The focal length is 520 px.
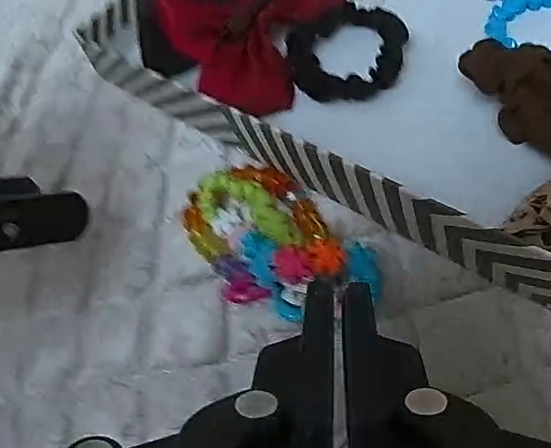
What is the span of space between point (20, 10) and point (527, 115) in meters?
0.47

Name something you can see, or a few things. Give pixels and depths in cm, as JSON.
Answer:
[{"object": "striped box", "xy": [407, 218], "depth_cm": 16.9}]

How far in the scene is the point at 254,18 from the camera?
0.800 ft

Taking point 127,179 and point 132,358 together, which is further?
point 127,179

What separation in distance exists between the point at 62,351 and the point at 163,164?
10.1 centimetres

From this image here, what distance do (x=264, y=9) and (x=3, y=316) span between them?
19.7 cm

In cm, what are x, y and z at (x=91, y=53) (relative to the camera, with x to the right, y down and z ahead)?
(-11.0, -9.7, 28.3)

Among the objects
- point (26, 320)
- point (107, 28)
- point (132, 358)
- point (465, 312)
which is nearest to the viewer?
point (465, 312)

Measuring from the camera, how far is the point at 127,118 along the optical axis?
0.915 feet

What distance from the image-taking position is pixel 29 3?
444 millimetres

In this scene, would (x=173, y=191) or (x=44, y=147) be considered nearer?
(x=173, y=191)

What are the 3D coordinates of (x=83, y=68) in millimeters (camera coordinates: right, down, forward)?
(-134, -103, 332)

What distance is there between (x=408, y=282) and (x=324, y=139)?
78 millimetres

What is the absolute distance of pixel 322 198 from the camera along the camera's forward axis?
0.20m

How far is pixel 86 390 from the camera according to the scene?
187mm

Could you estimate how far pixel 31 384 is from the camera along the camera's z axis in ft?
0.64

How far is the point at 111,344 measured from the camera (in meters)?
0.20

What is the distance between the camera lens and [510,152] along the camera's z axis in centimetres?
19.1
